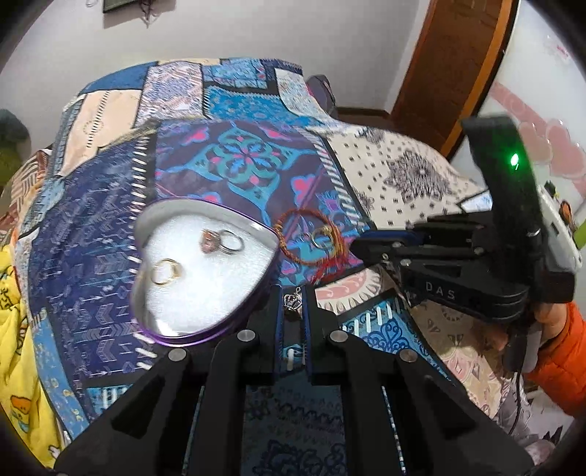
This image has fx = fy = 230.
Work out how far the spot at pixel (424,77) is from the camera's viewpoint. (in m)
1.320m

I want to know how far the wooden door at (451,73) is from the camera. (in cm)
108.5cm

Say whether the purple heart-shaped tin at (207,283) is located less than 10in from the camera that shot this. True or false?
True

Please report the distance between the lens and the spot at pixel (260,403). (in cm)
9.8cm

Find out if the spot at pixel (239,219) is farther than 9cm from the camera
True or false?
True

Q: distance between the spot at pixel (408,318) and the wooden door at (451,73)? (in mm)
1993mm

